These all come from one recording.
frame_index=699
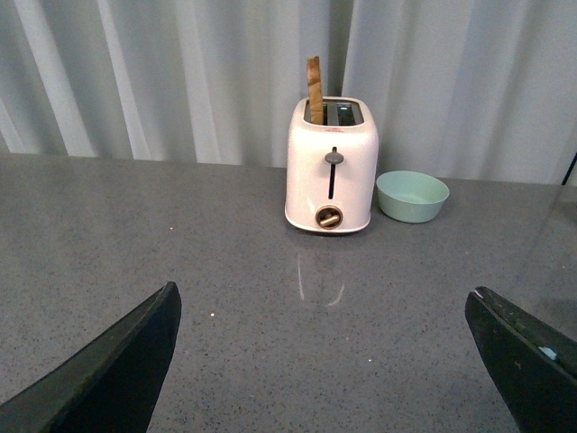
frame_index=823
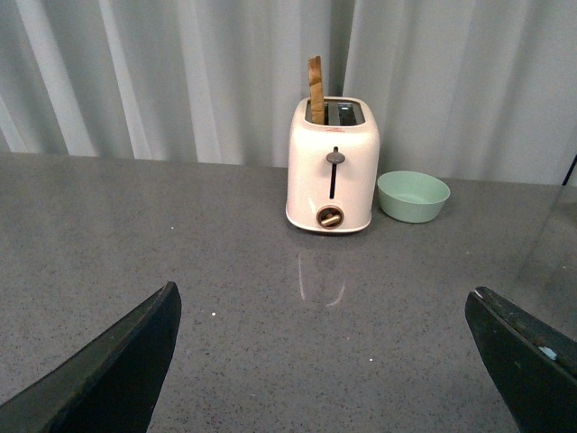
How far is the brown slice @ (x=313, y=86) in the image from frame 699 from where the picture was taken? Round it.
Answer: Around 52 cm.
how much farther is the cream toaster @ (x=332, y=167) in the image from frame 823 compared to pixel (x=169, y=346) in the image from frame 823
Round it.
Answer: Around 39 cm.
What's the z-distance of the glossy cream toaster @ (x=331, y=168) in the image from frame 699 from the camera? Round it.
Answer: Around 48 cm.
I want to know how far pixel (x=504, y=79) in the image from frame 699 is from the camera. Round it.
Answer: Around 64 cm.
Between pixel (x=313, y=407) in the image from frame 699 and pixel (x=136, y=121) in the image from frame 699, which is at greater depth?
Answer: Pixel (x=136, y=121) in the image from frame 699.
